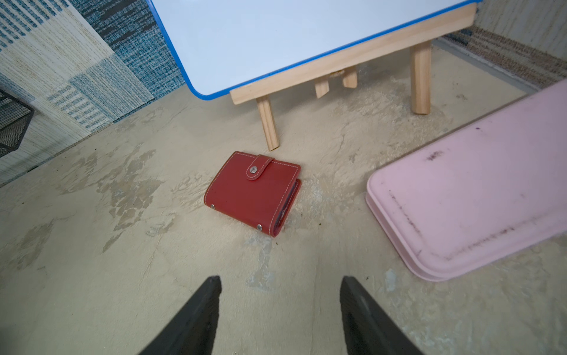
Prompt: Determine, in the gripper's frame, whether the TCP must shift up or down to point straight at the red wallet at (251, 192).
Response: down

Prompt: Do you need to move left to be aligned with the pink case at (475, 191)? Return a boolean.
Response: false

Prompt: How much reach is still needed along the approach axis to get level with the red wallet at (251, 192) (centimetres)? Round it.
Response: approx. 14 cm

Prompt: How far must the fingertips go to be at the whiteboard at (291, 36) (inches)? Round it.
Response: approx. 8 in

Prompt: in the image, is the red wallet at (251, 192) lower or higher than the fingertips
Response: higher

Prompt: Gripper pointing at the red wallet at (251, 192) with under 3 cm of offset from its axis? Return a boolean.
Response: false

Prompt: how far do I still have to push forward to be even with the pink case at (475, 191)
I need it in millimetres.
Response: approx. 67 mm

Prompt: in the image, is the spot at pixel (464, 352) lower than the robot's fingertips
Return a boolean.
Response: true

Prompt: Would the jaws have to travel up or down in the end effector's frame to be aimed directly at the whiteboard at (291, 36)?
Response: up

